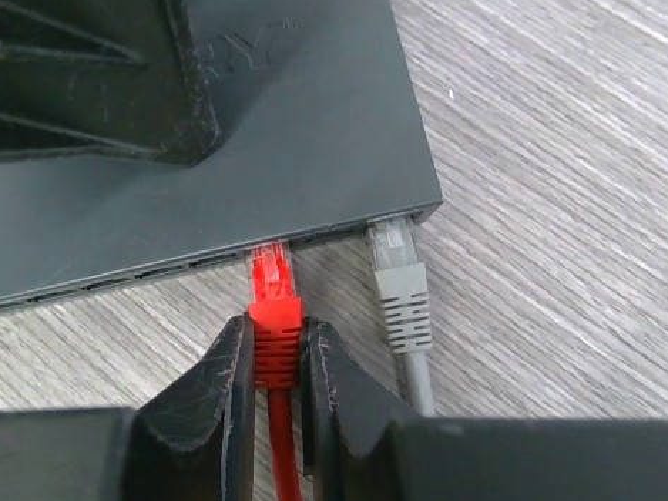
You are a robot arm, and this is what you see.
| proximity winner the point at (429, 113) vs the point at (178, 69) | point at (178, 69) |
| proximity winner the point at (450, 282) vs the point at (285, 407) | point at (285, 407) |
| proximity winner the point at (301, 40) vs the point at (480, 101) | point at (301, 40) |
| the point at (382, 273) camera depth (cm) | 14.8 |
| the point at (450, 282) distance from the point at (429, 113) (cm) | 5.1 |
